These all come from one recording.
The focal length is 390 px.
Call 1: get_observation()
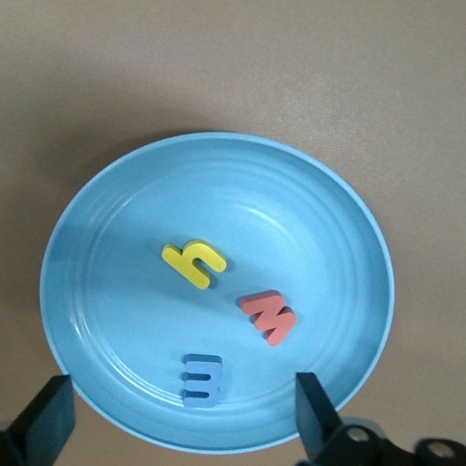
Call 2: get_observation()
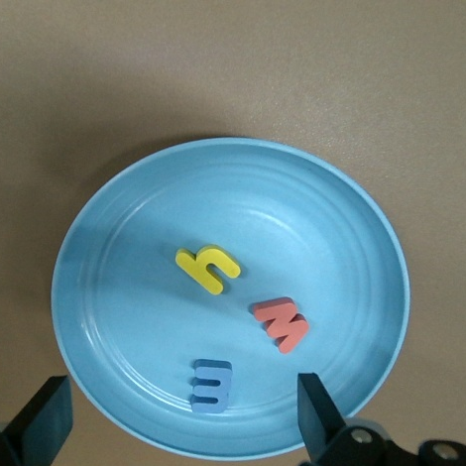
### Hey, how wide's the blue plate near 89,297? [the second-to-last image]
about 19.3 cm

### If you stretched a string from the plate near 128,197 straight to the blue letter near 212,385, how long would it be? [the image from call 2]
about 13.0 cm

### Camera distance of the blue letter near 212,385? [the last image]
about 24.3 cm

